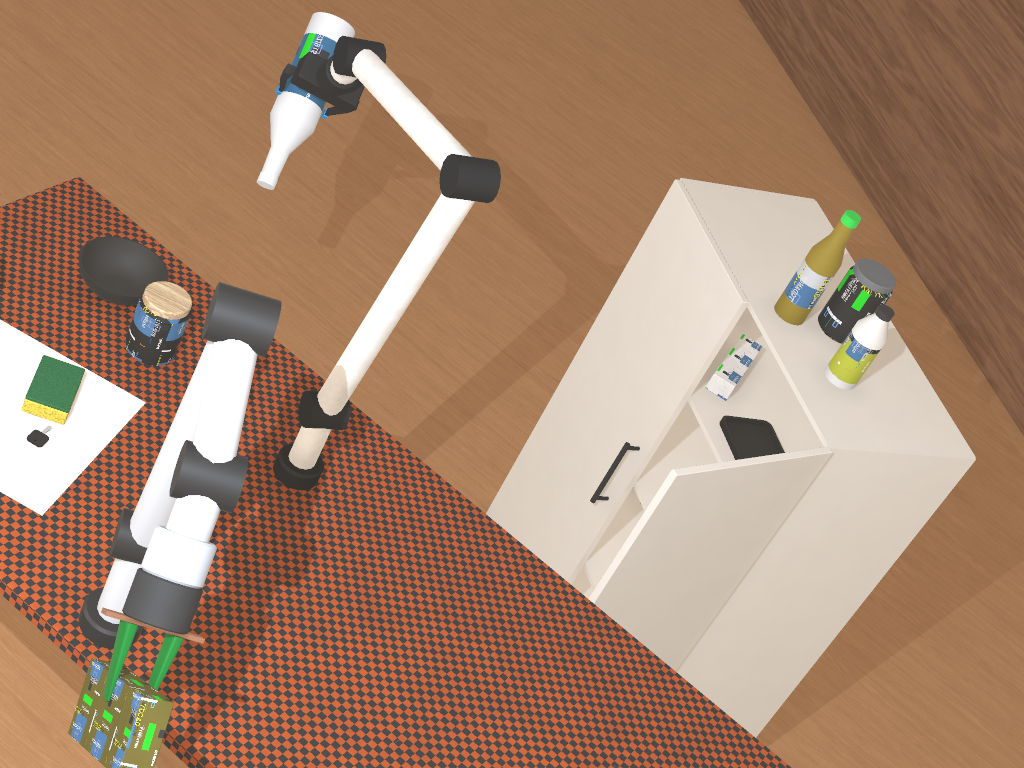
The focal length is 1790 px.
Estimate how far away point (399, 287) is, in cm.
248.0
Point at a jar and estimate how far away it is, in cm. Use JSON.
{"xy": [158, 323], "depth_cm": 279.6}
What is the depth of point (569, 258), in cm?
485.2
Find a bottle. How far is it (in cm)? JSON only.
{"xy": [298, 102], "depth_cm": 287.1}
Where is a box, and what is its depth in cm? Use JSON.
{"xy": [120, 719], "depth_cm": 194.2}
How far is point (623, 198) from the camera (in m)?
5.195
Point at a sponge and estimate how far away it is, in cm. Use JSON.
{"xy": [53, 389], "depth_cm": 268.4}
